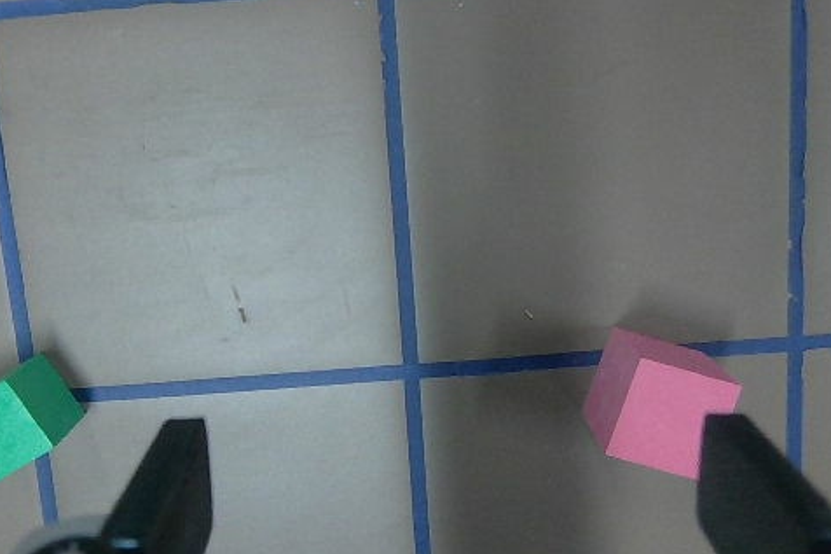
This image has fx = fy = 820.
- How far ahead of the fingertips, along the gripper's axis, is the pink cube near (660, 402)?
- approx. 27.3 cm
- How much further along its pointing direction must the tool tip go to reach the level of the green cube near (11, 420)?
- approx. 27.5 cm
- What side-to-side motion aligns the claw with the green cube near (11, 420)?
- left: 23.4 cm
- Looking at the gripper, is the pink cube near (660, 402) off to its left or its right?
- right
